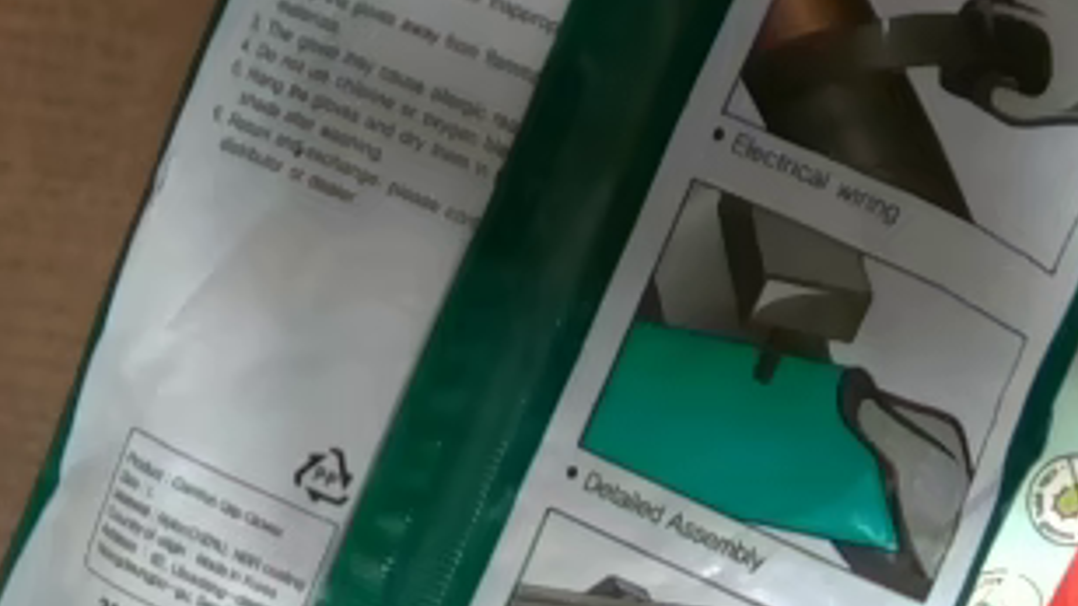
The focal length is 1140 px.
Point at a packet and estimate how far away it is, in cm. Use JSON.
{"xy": [414, 485], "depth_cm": 15.6}
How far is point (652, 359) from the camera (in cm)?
15.0
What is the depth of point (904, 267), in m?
0.147
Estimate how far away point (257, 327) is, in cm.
15.9
